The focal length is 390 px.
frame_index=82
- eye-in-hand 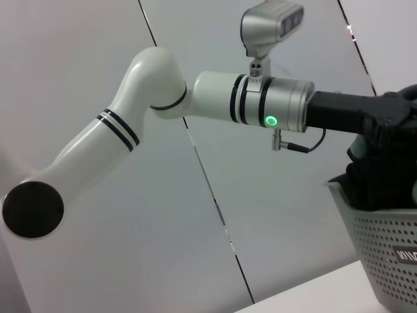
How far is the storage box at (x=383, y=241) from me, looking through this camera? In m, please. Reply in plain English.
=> Judging by eye, the storage box at (x=383, y=241) is 0.485 meters from the camera.
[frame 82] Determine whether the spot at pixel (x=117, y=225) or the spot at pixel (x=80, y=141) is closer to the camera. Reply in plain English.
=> In the comparison between the spot at pixel (x=117, y=225) and the spot at pixel (x=80, y=141), the closer to the camera is the spot at pixel (x=80, y=141).
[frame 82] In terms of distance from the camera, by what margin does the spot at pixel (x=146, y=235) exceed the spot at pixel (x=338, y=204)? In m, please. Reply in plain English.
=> The range offset of the spot at pixel (x=146, y=235) beyond the spot at pixel (x=338, y=204) is 0.190 meters.
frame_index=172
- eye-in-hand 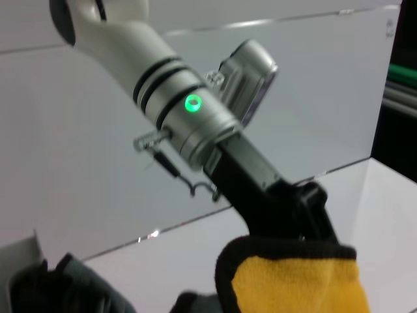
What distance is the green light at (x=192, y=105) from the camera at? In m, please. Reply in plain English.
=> Looking through the camera, the green light at (x=192, y=105) is about 0.227 meters away.
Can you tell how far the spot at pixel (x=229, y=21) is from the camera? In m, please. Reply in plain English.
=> The spot at pixel (x=229, y=21) appears at a camera distance of 0.664 meters.
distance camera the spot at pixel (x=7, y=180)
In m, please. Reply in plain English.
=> Judging by eye, the spot at pixel (x=7, y=180) is 0.603 meters from the camera.
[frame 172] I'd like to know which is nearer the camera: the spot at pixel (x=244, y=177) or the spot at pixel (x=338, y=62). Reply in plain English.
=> Of the spot at pixel (x=244, y=177) and the spot at pixel (x=338, y=62), the camera is closer to the spot at pixel (x=244, y=177).
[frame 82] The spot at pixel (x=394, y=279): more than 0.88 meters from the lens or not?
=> No
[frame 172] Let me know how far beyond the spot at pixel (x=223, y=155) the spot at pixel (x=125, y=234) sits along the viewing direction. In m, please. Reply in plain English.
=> The difference in camera distance, the spot at pixel (x=125, y=234) minus the spot at pixel (x=223, y=155), is 0.536 meters.
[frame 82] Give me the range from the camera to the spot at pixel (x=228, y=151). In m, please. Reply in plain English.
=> The range from the camera to the spot at pixel (x=228, y=151) is 0.778 meters.
